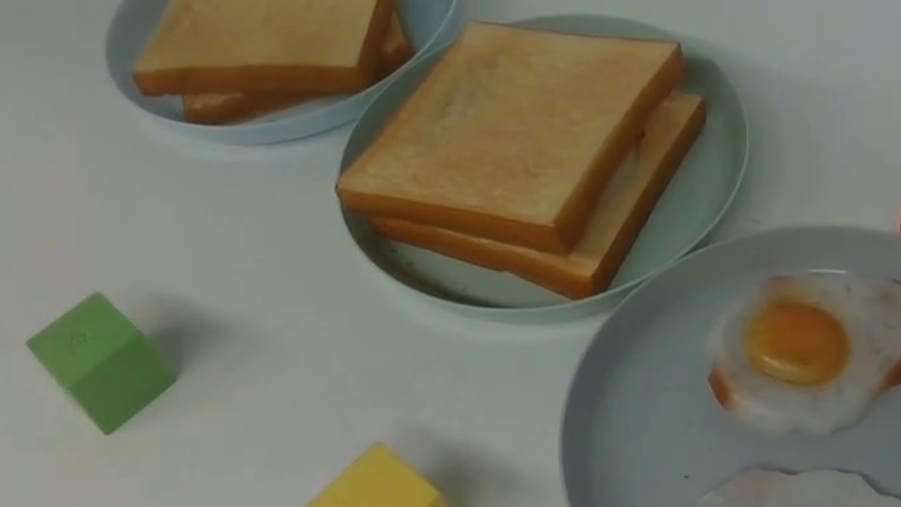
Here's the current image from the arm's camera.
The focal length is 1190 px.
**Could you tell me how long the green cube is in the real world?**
about 4.8 cm

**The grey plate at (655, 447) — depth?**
about 44.2 cm

